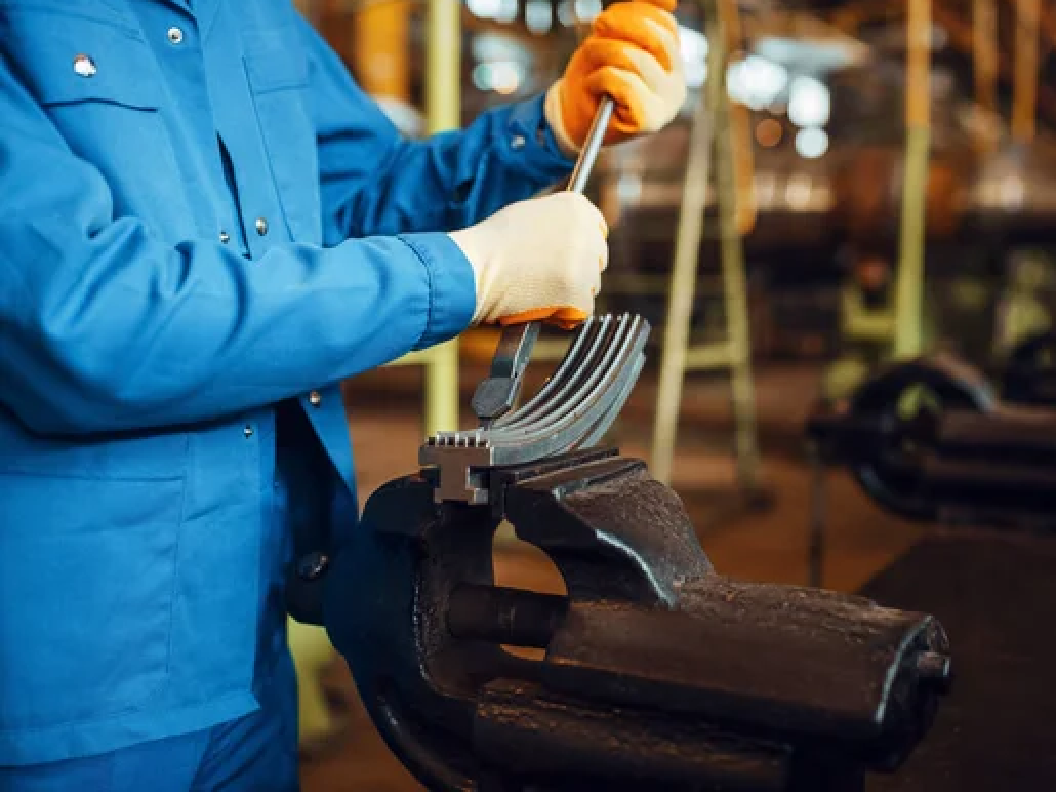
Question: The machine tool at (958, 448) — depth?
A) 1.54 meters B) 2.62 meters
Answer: B

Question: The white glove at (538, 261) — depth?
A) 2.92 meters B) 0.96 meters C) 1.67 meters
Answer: C

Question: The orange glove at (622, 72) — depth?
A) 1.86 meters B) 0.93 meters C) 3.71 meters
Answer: A

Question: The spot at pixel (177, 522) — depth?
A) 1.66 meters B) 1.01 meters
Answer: A

